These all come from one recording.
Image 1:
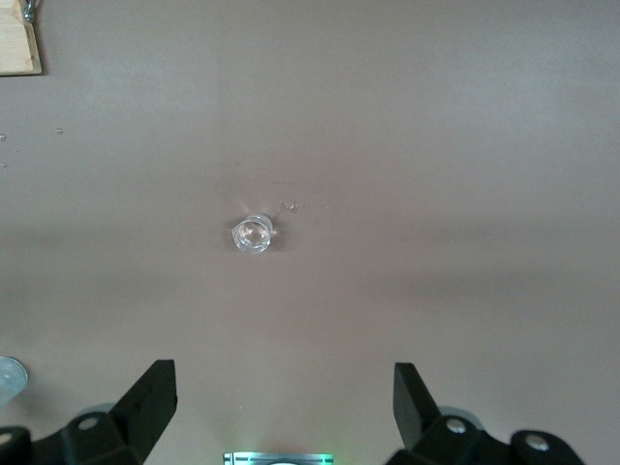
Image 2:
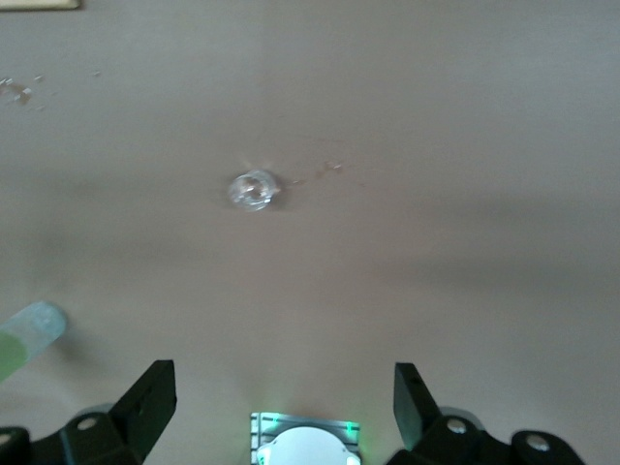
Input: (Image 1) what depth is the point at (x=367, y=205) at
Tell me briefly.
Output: 555 millimeters.
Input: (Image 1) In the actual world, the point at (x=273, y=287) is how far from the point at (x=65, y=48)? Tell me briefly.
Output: Somewhere around 440 millimeters.
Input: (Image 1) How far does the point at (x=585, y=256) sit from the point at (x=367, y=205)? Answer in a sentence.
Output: My estimate is 350 millimeters.
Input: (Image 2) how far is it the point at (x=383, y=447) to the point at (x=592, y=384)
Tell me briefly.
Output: Straight line: 361 millimeters.
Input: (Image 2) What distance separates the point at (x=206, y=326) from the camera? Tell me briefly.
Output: Close to 620 millimeters.
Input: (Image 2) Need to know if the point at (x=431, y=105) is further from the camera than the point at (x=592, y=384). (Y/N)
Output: N
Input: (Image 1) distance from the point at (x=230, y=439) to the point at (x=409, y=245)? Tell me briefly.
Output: Somewhere around 463 millimeters.
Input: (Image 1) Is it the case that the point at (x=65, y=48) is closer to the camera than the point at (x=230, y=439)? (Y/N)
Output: Y
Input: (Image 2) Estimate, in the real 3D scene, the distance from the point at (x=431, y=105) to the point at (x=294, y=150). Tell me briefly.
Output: Estimated: 187 millimeters.
